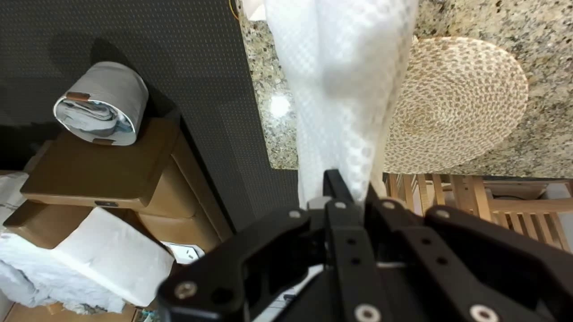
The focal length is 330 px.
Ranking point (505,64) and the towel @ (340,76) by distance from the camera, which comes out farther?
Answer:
Point (505,64)
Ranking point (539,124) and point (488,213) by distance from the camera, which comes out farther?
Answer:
Point (488,213)
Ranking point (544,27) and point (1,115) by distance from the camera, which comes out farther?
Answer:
Point (1,115)
